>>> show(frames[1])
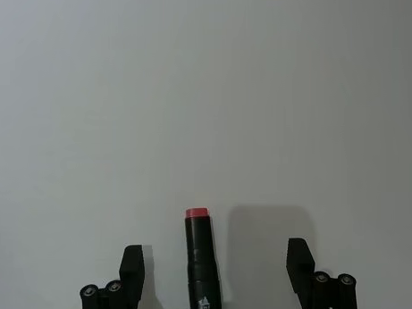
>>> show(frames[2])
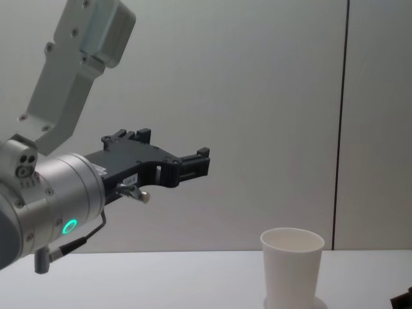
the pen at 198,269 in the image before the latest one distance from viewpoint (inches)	7.2
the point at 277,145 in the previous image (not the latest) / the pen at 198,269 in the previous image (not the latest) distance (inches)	3.8
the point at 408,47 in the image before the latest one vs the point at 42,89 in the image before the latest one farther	point at 408,47 in the image before the latest one
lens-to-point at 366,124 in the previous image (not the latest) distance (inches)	9.6
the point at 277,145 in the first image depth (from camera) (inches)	9.2
